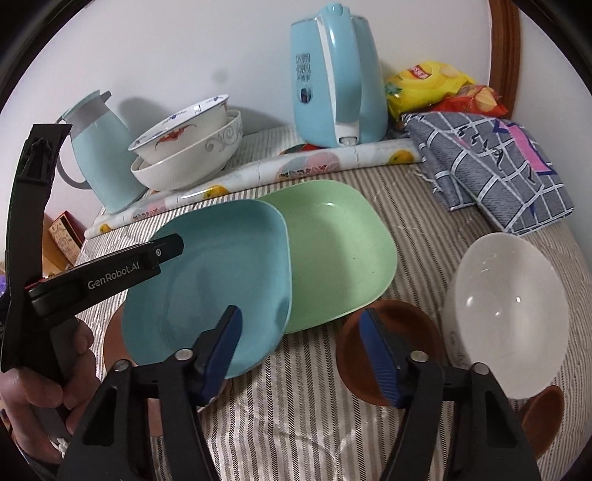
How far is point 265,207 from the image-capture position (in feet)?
0.56

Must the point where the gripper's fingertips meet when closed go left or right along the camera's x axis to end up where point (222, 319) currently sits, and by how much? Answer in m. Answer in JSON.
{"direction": "left", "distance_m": 0.036}

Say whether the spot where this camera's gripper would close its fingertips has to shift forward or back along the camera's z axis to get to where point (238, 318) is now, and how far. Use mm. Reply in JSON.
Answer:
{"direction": "back", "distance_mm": 25}

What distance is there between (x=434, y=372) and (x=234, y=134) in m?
0.33

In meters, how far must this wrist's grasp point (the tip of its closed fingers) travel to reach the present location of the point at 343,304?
0.06

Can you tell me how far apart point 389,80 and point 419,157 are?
0.18m

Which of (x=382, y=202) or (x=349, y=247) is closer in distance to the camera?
(x=349, y=247)

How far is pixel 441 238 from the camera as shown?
19.9 cm

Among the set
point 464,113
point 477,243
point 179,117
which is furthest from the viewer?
point 179,117

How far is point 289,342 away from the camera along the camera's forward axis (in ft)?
0.56

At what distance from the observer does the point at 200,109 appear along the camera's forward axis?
0.33 m

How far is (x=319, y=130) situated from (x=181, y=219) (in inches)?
8.48

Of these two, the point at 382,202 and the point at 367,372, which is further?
the point at 382,202

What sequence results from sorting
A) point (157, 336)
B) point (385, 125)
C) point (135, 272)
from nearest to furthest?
point (135, 272)
point (157, 336)
point (385, 125)

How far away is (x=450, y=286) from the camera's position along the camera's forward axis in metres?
0.13

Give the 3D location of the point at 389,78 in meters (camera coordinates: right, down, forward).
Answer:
(0.159, -0.311, 0.299)

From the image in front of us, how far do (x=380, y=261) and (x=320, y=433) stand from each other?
14.5 centimetres

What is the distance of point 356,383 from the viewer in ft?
0.40

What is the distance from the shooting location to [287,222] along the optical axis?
0.779ft

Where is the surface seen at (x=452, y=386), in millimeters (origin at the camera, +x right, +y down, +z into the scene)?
(55, 49, 58)

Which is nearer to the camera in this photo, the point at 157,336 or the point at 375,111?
the point at 157,336

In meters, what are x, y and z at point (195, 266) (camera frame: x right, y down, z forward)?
(-0.091, 0.013, 0.184)

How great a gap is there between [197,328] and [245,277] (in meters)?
0.06

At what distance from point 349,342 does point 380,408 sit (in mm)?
60

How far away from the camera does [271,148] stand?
0.34 metres

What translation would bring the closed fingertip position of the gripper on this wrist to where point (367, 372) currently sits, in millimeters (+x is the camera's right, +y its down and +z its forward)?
(45, 47, 9)

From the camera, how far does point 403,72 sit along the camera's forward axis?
28.2 cm
